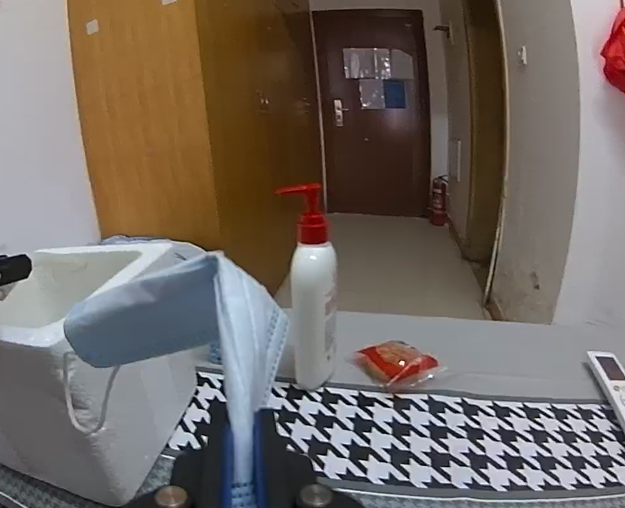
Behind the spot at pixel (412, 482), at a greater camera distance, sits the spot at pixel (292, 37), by 2.40 metres.
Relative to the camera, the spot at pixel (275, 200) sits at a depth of 2.26 metres.
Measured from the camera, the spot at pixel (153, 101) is 1.34 metres away.
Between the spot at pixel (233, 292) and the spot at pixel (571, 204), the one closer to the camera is the spot at pixel (233, 292).
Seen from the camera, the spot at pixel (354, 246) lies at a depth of 3.05 metres.
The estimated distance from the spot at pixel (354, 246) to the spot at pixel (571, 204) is 2.01 metres.
